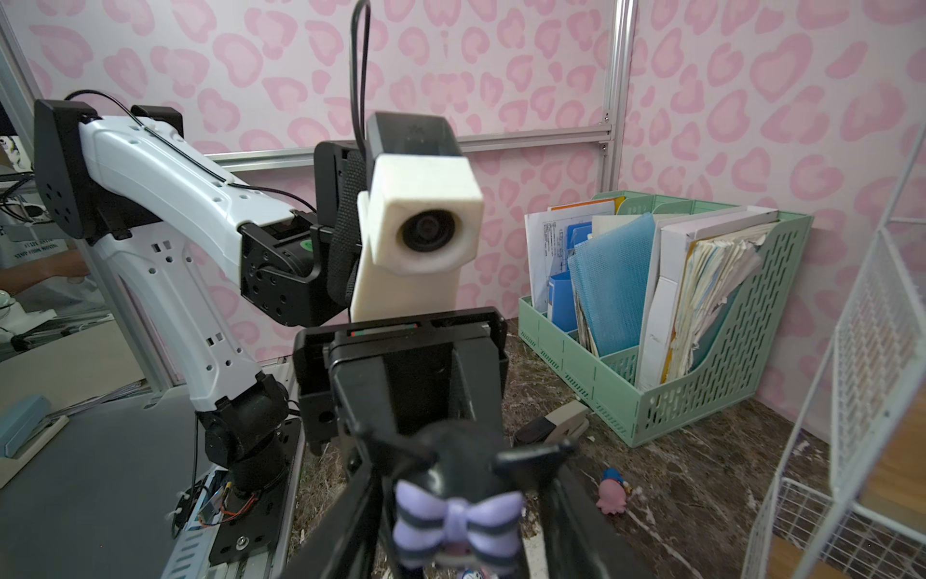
Tell me how far into the scene the toy at <459, 501> sits, measured from the camera. Measure in m.
Answer: 0.08
